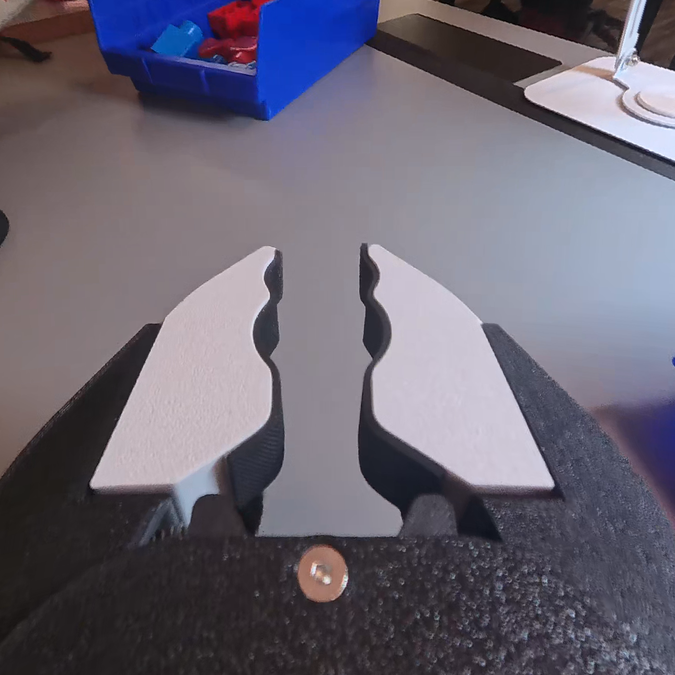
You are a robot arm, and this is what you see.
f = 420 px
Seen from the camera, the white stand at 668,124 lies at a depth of 354 millimetres.
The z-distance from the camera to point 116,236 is 298 millimetres.
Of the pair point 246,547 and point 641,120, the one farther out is point 641,120.
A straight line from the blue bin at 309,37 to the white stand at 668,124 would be 337 millimetres long.
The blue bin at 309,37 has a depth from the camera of 381 millimetres.
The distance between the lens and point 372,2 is 465 millimetres.
